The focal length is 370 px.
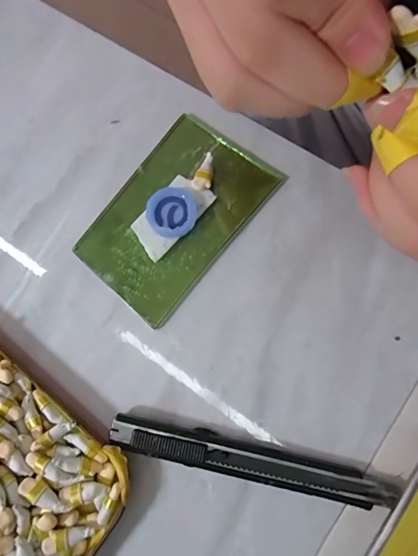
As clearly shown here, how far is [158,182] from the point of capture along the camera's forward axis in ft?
0.679

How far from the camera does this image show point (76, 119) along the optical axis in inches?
8.79

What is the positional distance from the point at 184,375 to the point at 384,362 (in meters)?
0.100

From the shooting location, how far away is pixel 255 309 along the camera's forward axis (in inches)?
7.66

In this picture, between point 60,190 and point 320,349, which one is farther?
point 60,190

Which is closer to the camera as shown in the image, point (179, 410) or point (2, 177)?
point (179, 410)

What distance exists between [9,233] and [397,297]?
21.4cm

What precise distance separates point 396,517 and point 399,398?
5.1 cm

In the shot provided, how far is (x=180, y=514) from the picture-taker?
0.177 meters

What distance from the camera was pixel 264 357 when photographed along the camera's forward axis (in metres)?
0.190

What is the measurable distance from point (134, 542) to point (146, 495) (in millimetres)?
21

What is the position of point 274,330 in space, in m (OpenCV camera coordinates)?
(0.034, 0.027, 0.192)

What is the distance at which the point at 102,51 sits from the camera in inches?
8.99

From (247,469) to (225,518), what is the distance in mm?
27

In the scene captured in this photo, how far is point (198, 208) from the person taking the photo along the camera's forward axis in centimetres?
19.9

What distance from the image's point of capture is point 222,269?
0.200 metres

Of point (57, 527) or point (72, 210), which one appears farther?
point (72, 210)

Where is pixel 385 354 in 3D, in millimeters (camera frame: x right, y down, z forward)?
(88, 38, 185)

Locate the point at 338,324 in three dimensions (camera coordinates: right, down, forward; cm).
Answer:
(6.6, 2.4, 19.0)

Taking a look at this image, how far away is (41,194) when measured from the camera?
216 millimetres

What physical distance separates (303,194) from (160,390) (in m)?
0.130
